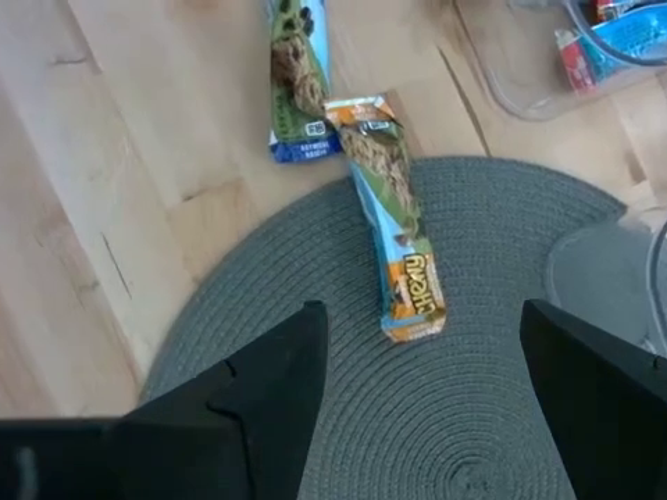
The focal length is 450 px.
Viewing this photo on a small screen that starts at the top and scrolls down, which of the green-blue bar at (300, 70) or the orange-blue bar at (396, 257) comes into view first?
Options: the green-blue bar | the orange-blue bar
the green-blue bar
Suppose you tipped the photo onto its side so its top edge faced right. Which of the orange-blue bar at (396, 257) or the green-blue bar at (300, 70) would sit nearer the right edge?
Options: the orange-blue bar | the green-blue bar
the green-blue bar
